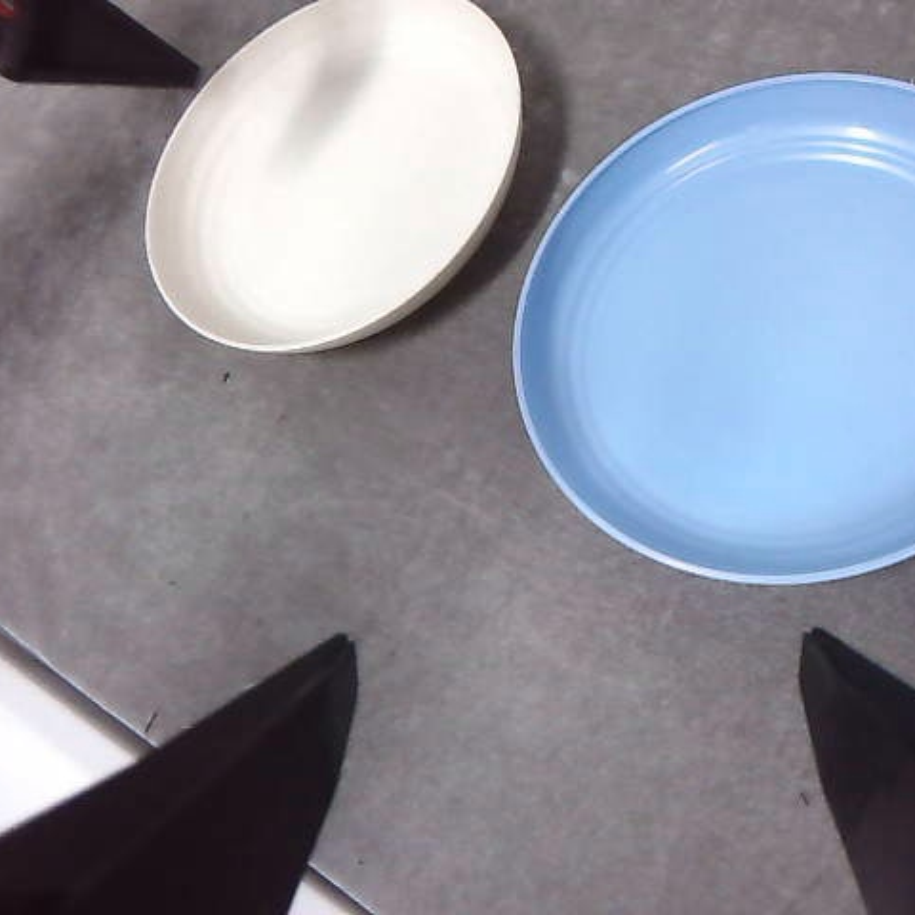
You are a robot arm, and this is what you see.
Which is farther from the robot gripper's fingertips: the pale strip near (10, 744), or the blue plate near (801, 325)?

pale strip

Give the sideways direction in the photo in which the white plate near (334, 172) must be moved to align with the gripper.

right

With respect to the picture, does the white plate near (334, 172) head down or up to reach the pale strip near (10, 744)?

down

